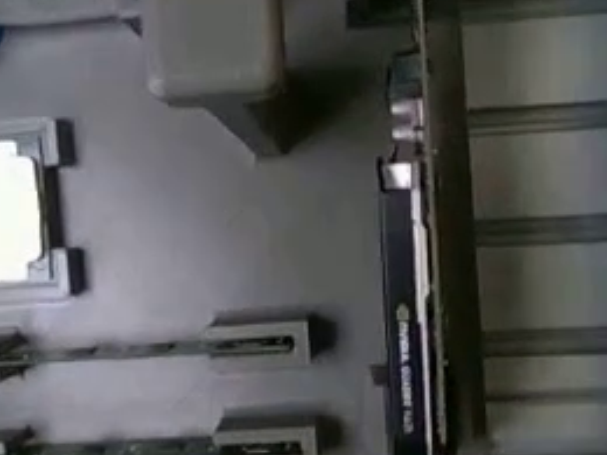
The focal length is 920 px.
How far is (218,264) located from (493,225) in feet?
0.322

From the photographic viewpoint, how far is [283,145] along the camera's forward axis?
319mm

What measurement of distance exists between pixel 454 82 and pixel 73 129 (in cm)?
13.7

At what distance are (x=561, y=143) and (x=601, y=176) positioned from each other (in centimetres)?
1.8

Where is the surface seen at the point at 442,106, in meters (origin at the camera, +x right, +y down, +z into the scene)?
(0.048, -0.042, 0.332)

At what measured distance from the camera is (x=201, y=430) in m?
0.328

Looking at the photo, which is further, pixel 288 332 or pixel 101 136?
pixel 101 136

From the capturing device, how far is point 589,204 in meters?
0.329

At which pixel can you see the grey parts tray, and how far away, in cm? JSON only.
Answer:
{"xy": [155, 271], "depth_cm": 33.1}

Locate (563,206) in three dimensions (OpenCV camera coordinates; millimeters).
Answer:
(90, -7, 330)

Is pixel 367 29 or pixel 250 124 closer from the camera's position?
pixel 250 124

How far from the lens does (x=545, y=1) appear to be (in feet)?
1.091

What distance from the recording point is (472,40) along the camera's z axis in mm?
334

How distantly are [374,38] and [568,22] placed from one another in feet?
0.218

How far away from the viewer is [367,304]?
0.325 m

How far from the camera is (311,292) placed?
32.7 cm

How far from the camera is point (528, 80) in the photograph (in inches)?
13.08
